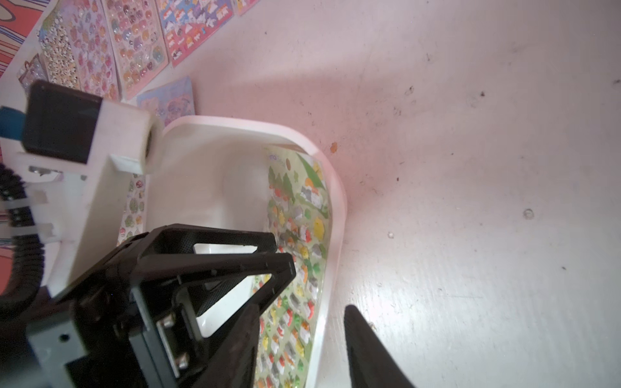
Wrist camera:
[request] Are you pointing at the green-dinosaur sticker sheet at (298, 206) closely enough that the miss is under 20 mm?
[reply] Yes.
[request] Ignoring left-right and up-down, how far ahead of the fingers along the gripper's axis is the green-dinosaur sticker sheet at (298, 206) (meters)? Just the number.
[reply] 0.08
